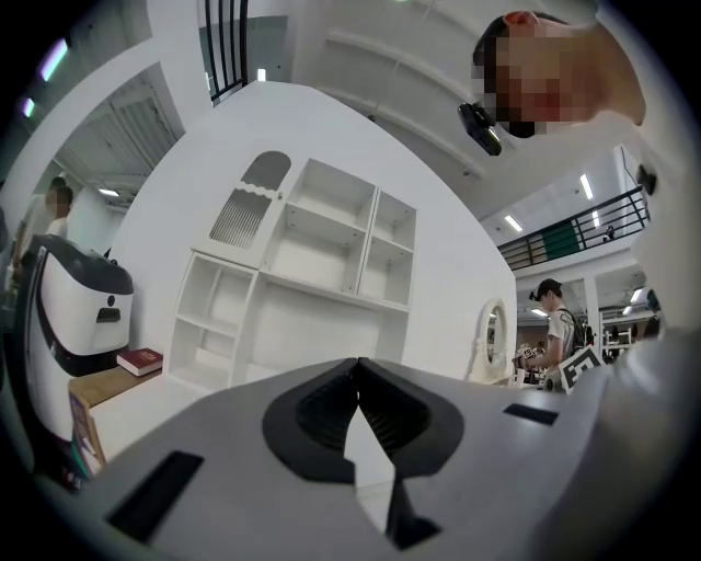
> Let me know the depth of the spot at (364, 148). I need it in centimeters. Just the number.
124
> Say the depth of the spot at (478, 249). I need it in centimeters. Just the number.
146
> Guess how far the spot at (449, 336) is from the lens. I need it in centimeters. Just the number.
111
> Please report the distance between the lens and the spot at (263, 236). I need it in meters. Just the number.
0.58
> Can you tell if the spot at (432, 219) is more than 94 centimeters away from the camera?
yes
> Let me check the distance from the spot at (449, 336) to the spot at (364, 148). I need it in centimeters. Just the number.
172
